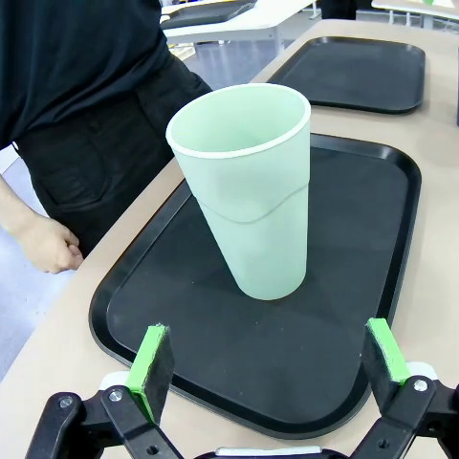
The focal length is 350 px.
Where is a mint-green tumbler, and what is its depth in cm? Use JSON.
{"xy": [259, 174], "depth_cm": 18.2}
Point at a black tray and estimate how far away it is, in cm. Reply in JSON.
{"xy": [369, 76], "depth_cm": 56.1}
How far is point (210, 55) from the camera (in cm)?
325.0
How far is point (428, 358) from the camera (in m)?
0.242
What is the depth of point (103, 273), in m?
0.343
